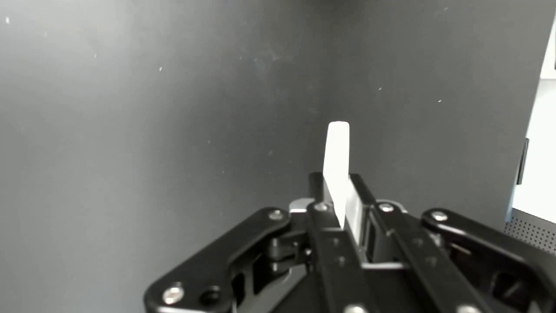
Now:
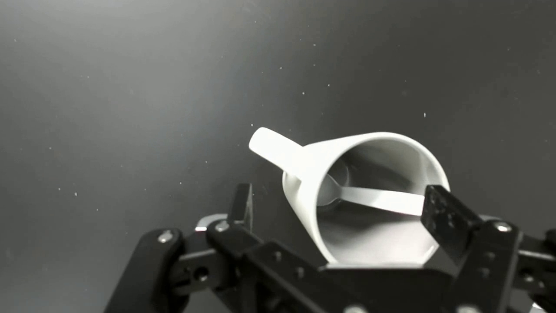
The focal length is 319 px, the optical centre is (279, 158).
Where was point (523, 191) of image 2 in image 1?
out of view
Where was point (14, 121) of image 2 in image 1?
out of view
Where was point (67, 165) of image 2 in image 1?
out of view
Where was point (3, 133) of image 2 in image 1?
out of view
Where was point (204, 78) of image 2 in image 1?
out of view
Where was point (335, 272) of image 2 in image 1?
on the gripper
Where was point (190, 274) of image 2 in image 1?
on the gripper
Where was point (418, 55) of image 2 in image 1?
out of view
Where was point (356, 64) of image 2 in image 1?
out of view
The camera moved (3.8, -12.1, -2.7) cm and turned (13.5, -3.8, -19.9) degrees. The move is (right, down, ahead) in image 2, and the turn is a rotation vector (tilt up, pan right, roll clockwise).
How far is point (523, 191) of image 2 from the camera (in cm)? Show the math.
In image 1: out of view, so can't triangulate
Estimated depth: about 35.1 cm
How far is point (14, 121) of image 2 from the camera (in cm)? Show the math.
In image 1: out of view, so can't triangulate
Estimated depth: about 26.0 cm
